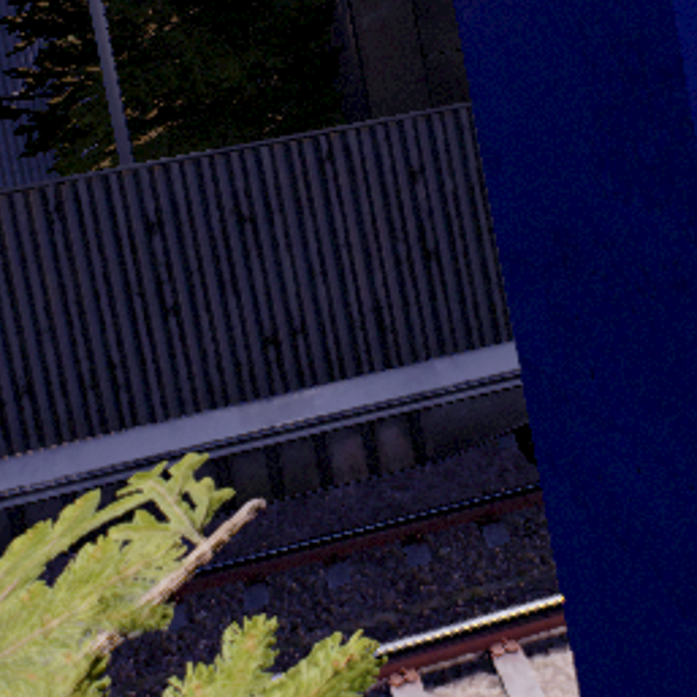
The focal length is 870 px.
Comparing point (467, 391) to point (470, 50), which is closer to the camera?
point (470, 50)

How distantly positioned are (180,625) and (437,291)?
12.4ft

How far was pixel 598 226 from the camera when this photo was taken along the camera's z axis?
4.44 feet

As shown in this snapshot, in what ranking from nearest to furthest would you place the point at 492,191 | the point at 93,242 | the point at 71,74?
the point at 492,191, the point at 93,242, the point at 71,74

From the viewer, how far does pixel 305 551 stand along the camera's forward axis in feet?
29.7

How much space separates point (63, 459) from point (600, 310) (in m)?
7.51

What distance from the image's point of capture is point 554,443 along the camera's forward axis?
73.9 inches

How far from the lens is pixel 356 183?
26.7 ft

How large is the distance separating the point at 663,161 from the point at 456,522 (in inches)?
325

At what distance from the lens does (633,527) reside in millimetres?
1556

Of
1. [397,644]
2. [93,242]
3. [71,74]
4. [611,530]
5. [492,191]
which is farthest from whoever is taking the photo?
[71,74]

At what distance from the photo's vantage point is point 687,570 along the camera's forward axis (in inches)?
54.4

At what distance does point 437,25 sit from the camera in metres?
12.4

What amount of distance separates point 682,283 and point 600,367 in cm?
38

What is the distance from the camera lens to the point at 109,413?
838 cm

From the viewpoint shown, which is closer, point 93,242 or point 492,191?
point 492,191

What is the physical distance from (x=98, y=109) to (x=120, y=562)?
42.0 feet

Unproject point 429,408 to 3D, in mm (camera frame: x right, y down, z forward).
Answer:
(785, 479, 8515)

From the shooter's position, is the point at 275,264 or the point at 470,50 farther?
the point at 275,264

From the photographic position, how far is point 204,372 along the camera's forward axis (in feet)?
27.5

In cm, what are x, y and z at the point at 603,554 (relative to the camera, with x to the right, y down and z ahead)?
(48, 37, 175)

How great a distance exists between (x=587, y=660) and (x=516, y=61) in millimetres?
1300

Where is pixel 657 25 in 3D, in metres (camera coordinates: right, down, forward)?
(0.38, -0.40, 1.00)
